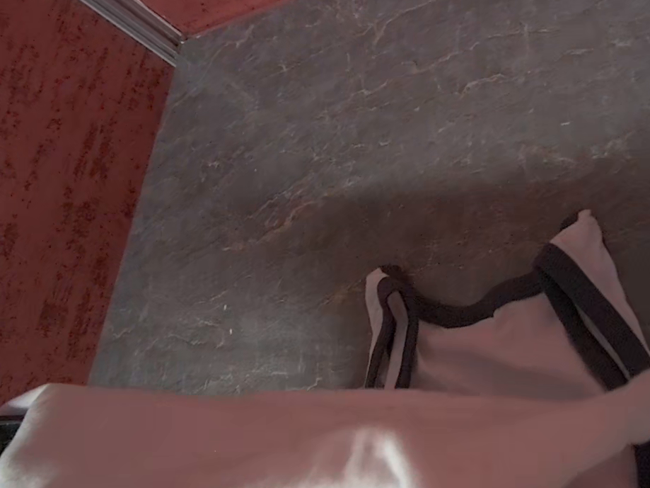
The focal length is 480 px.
[request] Depth of the spot at pixel (194, 32) from the viewer?
A. 0.398 m
B. 0.787 m
[reply] B.
[request] At what distance from the camera does the spot at pixel (624, 91) appear?
A. 0.321 m
B. 0.636 m
[reply] A.
[request] What is the Euclidean distance between the spot at pixel (242, 167) and the spot at pixel (333, 231)?
A. 0.370 m
B. 0.765 m
C. 0.179 m
D. 1.580 m
[reply] C.
